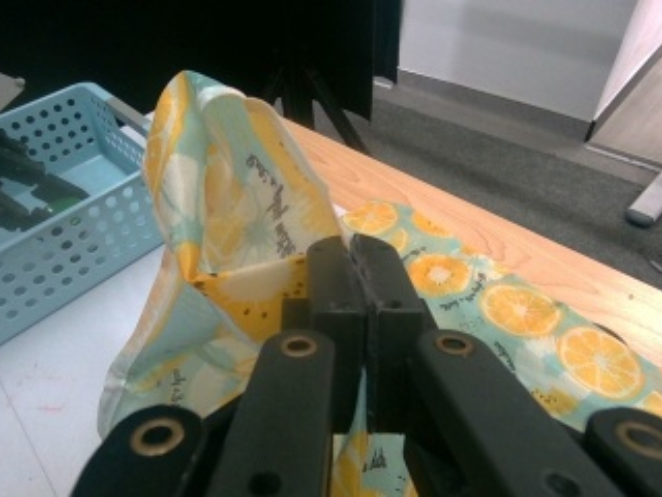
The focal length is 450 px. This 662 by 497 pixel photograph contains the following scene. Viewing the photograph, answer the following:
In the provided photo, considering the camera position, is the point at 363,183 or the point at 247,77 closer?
the point at 363,183

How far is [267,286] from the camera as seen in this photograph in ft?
0.392

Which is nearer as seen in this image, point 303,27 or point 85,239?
point 85,239

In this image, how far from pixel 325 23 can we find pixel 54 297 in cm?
120.2

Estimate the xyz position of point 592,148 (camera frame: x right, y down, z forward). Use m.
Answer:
(0.854, -0.329, 1.510)

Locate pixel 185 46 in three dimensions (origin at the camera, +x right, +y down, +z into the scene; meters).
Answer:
(-0.391, -0.540, 1.179)

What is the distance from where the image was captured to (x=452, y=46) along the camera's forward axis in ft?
5.468

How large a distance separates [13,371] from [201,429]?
350 mm

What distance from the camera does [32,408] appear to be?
30.0 cm

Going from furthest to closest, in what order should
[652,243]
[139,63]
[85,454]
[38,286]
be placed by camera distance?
1. [652,243]
2. [139,63]
3. [38,286]
4. [85,454]

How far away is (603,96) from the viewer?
144.1 cm

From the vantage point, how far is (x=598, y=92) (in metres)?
1.436

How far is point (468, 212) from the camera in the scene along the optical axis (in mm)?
436

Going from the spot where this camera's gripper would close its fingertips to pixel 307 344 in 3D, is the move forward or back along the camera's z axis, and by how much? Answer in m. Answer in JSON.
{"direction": "back", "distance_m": 0.040}

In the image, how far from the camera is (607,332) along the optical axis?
1.040 feet

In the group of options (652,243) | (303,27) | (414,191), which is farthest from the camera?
(303,27)

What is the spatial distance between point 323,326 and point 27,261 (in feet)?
1.051

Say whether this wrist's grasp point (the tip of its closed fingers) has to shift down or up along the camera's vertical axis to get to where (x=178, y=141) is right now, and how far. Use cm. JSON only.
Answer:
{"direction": "up", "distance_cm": 3.4}

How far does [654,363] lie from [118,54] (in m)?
1.154

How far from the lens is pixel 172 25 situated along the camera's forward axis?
1.119 metres

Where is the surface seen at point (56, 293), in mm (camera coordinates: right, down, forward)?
(-219, 36, 346)

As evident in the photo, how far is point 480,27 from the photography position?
155.7cm

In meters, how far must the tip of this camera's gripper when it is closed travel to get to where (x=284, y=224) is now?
0.026

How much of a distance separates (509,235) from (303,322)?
36.8 cm

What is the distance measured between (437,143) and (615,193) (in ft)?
1.834

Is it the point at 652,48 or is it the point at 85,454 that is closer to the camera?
the point at 85,454

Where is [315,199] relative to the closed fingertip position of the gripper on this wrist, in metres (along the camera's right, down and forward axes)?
(-0.007, -0.020, 0.015)
